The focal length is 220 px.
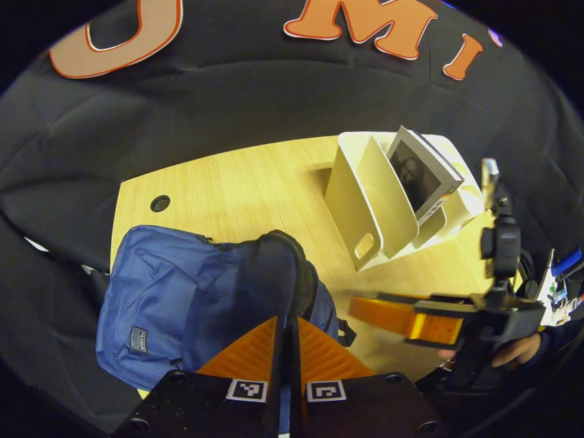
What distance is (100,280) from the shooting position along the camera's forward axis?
0.574 metres

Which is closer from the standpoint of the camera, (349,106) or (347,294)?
(347,294)

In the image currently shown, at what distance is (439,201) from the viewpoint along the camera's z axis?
0.337 metres

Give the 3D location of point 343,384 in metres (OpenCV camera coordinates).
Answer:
(0.021, 0.071, 0.059)

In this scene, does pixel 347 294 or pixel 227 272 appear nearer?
pixel 227 272

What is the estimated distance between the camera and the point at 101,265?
583 millimetres

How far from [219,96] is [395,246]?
1.775ft

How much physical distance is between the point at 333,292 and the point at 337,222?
0.609 ft

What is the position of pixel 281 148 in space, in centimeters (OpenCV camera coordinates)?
(-3.2, -25.3, 66.0)

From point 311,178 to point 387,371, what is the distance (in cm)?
57.4

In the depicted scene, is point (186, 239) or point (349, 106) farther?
point (349, 106)

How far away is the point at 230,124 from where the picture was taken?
50.7 cm

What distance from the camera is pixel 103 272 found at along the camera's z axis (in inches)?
23.93

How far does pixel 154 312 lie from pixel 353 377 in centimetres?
32.2

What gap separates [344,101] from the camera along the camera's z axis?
52.8cm

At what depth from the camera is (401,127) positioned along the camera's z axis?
1.251ft

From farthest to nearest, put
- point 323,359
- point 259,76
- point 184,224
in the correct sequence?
point 184,224 → point 259,76 → point 323,359

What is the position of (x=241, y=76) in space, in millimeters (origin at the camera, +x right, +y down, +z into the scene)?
(-102, -351, 369)

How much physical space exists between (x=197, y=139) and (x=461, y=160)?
721mm

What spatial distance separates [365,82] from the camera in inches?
18.37

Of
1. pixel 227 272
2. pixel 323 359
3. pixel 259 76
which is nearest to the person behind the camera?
pixel 323 359

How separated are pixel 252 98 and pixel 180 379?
56.0 cm

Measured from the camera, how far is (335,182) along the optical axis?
1.560 ft
